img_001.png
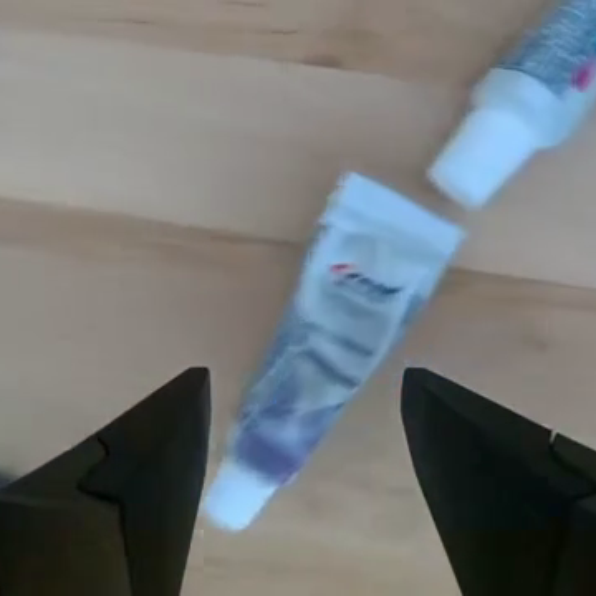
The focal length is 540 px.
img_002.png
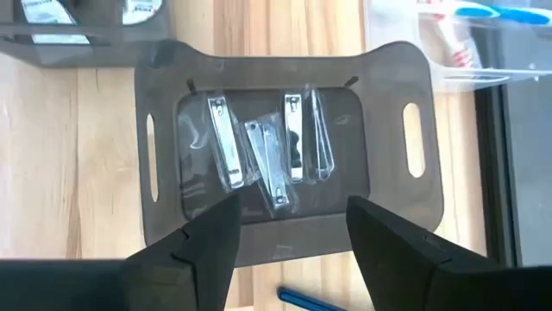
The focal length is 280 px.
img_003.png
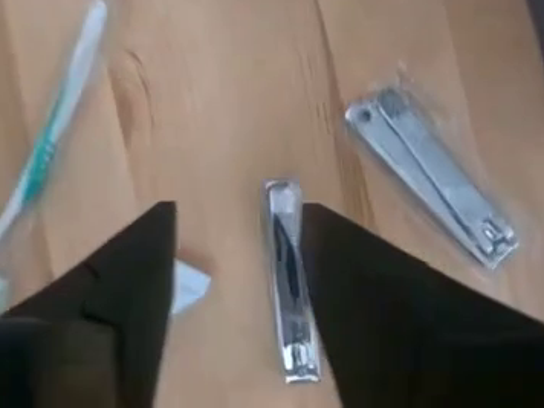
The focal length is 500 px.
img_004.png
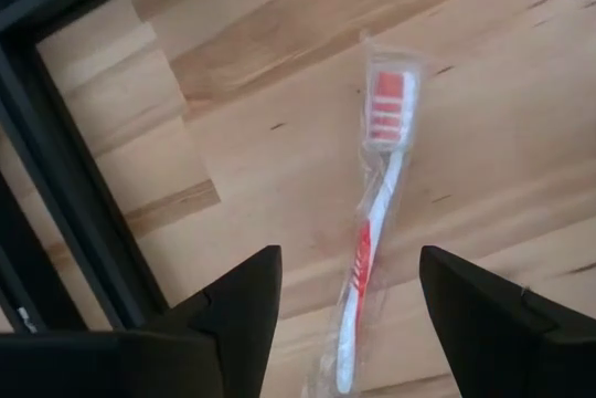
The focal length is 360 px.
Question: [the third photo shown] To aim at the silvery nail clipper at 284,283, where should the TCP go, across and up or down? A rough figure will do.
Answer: 25 mm right and 75 mm down.

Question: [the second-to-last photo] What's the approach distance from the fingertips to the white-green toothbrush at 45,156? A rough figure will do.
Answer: The white-green toothbrush at 45,156: 107 mm.

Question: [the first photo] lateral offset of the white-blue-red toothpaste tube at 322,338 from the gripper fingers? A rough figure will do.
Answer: My estimate is 5 mm right.

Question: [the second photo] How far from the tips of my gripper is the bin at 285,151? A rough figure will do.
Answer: The fingertips are 148 mm from the bin at 285,151.

